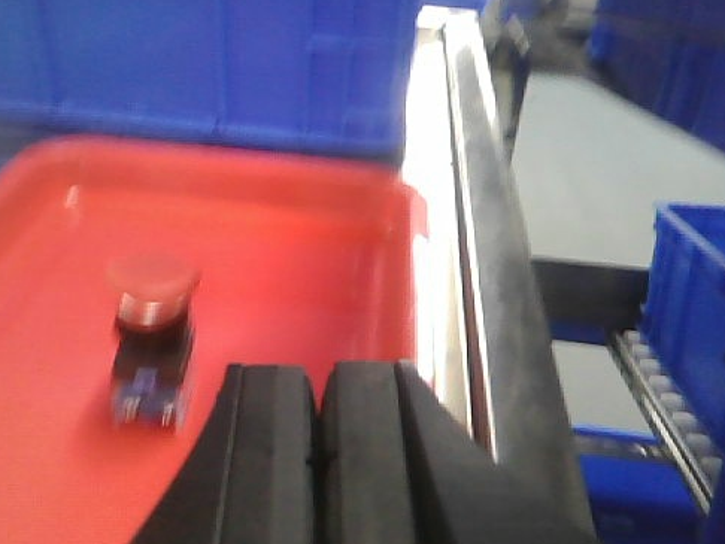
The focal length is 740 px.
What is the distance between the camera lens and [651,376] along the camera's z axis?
2.720 feet

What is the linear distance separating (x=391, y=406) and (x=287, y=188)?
1.202ft

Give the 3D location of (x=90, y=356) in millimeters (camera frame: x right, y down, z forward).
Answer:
(-131, 41, 353)

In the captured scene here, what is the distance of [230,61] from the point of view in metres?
0.517

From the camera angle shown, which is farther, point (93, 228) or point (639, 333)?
point (639, 333)

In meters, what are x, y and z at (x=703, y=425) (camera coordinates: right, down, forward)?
(0.329, 0.148, 0.757)

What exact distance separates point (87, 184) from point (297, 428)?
0.414 meters

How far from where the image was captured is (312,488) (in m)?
0.086

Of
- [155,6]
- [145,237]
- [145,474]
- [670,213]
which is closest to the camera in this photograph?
[145,474]

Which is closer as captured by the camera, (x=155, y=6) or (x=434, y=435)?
(x=434, y=435)

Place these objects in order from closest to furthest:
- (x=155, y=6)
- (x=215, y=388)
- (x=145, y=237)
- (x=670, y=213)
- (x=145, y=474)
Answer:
1. (x=145, y=474)
2. (x=215, y=388)
3. (x=145, y=237)
4. (x=155, y=6)
5. (x=670, y=213)

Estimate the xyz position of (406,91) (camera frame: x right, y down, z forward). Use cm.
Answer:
(3.2, -13.3, 53.9)

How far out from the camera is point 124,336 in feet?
0.960

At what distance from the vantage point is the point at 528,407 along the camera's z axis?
1.087 feet

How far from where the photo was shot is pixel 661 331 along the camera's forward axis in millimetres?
886

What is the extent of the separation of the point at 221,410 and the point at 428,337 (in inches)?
10.00

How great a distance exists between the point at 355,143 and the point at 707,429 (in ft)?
1.504

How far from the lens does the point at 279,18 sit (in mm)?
497

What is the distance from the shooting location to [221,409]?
3.91 inches

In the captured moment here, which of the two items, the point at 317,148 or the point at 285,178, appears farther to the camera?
the point at 317,148

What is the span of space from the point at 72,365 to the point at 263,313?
0.323 feet

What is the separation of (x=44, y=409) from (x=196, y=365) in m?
0.069

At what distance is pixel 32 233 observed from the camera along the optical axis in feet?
1.438
